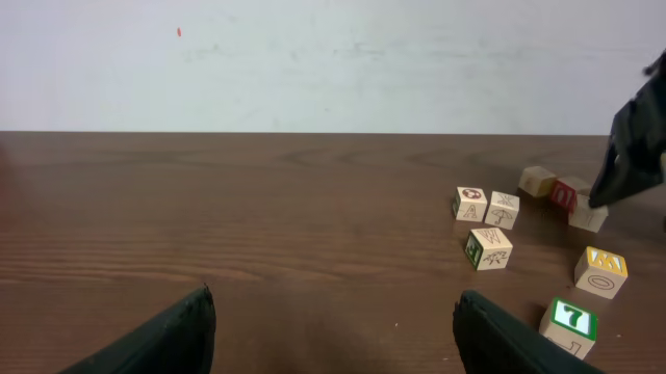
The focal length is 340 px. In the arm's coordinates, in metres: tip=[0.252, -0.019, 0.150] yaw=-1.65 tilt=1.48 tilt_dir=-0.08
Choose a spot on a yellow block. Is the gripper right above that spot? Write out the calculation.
Yellow block: at (602, 271)
Going straight down, the gripper lands: below the picture
Offset right in the picture ≈ 0.244 m
Offset up in the picture ≈ 0.153 m
Picture right, in the arm's axes = (cos(yaw), sin(yaw)) = (cos(-1.65), sin(-1.65)) = (-0.079, -0.997)
Picture up, in the arm's axes = (-sin(yaw), cos(yaw)) = (0.997, -0.079)
Move = offset right × picture right + offset up × picture up = 0.244 × (-0.079, -0.997) + 0.153 × (0.997, -0.079) = (0.133, -0.255) m
New position = tip + move = (0.252, -0.019) + (0.133, -0.255) = (0.385, -0.274) m
Distance to move = √(0.133² + (-0.255)²) = 0.288 m
Lined up (within 0.02 m)? 0.288 ≥ 0.02, so no
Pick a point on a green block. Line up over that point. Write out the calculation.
Green block: at (569, 322)
Going straight down, the gripper lands: below the picture
Offset right in the picture ≈ 0.180 m
Offset up in the picture ≈ 0.097 m
Picture right, in the arm's axes = (cos(yaw), sin(yaw)) = (cos(-1.65), sin(-1.65)) = (-0.079, -0.997)
Picture up, in the arm's axes = (-sin(yaw), cos(yaw)) = (0.997, -0.079)
Move = offset right × picture right + offset up × picture up = 0.180 × (-0.079, -0.997) + 0.097 × (0.997, -0.079) = (0.082, -0.187) m
New position = tip + move = (0.252, -0.019) + (0.082, -0.187) = (0.334, -0.206) m
Distance to move = √(0.082² + (-0.187)²) = 0.204 m
Lined up already (within 0.02 m)? 0.204 ≥ 0.02, so no
